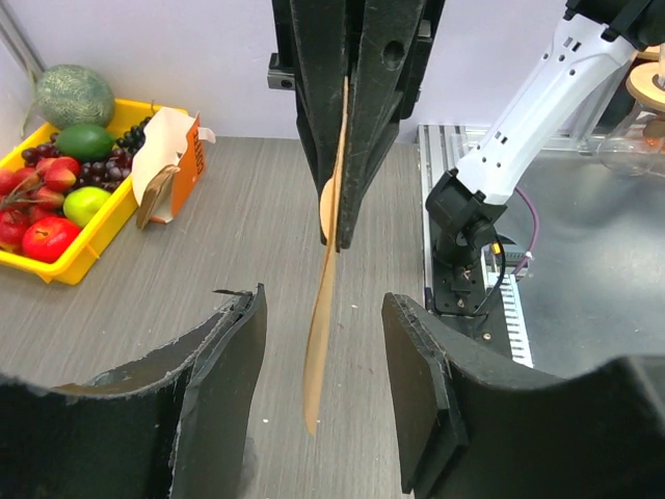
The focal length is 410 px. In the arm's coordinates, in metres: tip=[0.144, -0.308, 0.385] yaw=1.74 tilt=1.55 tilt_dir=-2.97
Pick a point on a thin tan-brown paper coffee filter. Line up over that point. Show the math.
Thin tan-brown paper coffee filter: at (330, 208)
Where the gripper would land: (347, 480)
Gap right in the image ~ 0.003 m
Gap up in the image ~ 0.042 m
Image right, in the arm's axes = (cos(yaw), sin(yaw)) = (cos(1.74), sin(1.74)) = (-0.168, 0.986)
Image up, in the arm's axes = (-sin(yaw), cos(yaw)) = (-0.986, -0.168)
Move = gap right * image right + gap up * image up = 0.003 * (-0.168, 0.986) + 0.042 * (-0.986, -0.168) = (-0.042, -0.004) m
Target = tip + move = (0.144, -0.308) + (-0.042, -0.004) = (0.102, -0.312) m
Distance to move = sqrt((-0.042)**2 + (-0.004)**2) = 0.042 m
Lined up before moving (within 0.02 m)? 0.042 >= 0.02, so no
